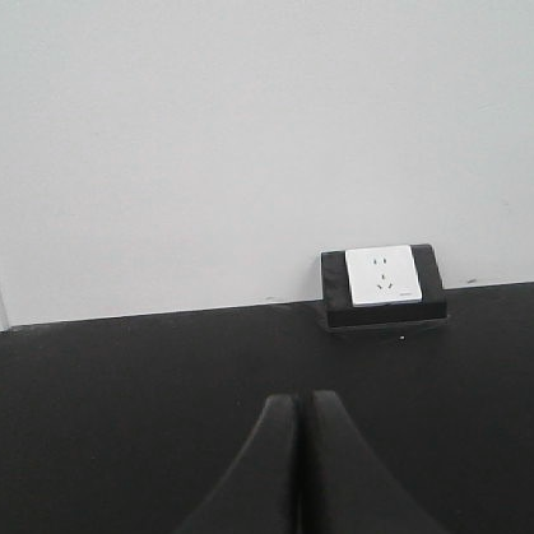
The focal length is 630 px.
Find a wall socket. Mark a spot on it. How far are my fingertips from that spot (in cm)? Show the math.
Where the fingertips would meet: at (302, 433), depth ≈ 12.0 cm
Wall socket: at (384, 277), depth ≈ 78.1 cm
Ahead = object depth − fingertip depth = 78.1 − 12.0 = 66.1 cm
Right of the fingertips ≈ 10.4 cm
Down from the fingertips ≈ -3.0 cm
Distance = √(ahead² + right² + down²) = √(66.1² + 10.4² + (-3.0)²) = 67.0 cm
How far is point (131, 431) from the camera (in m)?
0.589
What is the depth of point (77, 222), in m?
0.790
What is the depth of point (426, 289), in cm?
77.1
